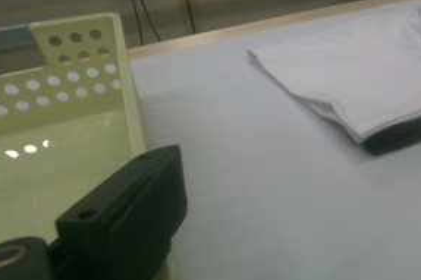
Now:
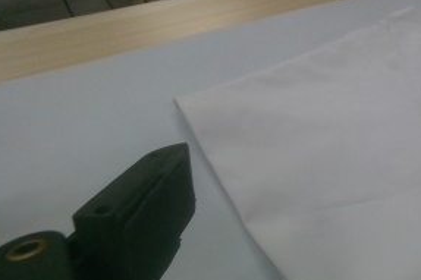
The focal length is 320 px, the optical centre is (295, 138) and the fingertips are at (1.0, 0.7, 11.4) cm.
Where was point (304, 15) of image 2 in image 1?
[323, 18]
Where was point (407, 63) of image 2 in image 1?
[391, 31]
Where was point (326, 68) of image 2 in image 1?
[339, 37]
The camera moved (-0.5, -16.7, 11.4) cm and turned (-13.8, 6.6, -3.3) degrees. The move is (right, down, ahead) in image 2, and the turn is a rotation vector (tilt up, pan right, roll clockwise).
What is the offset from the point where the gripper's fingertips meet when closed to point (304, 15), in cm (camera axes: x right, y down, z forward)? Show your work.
In image 1: (323, 18)
Lens distortion: small
Without the rotation = (323, 18) rotated by (13.8, -6.6, 3.3) degrees = (297, -79)
Shift in y = -79 − 15 = -94 px
Pixels from centre = -79 − 138 = -217 px
Depth = (focal length × move down − pixels from centre × move ahead) ÷ shift = (320 × (-16.7) − (-217) × 11.4) ÷ (-94) = (-5344 − (-2473.8)) ÷ (-94) = -2870.2 ÷ (-94) = 30.5 cm
Right of the camera = (x − centre x) × depth ÷ focal length = (304 − 295) × 30.5 ÷ 320 = 0.9 cm
Down from the camera = (y − centre y) × depth ÷ focal length = (15 − 138) × 30.5 ÷ 320 = -11.7 cm
From the fingertips = (right, down, depth) − fingertips = (0.9, -11.7, 30.5) − (1.0, 0.7, 11.4) = (-0.1, -12.4, 19.1) cm
Between the fingers? no
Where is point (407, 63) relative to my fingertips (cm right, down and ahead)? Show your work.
In image 1: (391, 31)
Lens distortion: small
Without the rotation = (391, 31) rotated by (13.8, -6.6, 3.3) degrees = (369, -54)
Shift in y = -54 − 63 = -117 px
Pixels from centre = -54 − 138 = -192 px
Depth = (focal length × move down − pixels from centre × move ahead) ÷ shift = (320 × (-16.7) − (-192) × 11.4) ÷ (-117) = (-5344 − (-2188.8)) ÷ (-117) = -3155.2 ÷ (-117) = 27.0 cm
Right of the camera = (x − centre x) × depth ÷ focal length = (407 − 295) × 27.0 ÷ 320 = 9.4 cm
Down from the camera = (y − centre y) × depth ÷ focal length = (63 − 138) × 27.0 ÷ 320 = -6.3 cm
From the fingertips = (right, down, depth) − fingertips = (9.4, -6.3, 27.0) − (1.0, 0.7, 11.4) = (8.4, -7.0, 15.6) cm
Between the fingers? no
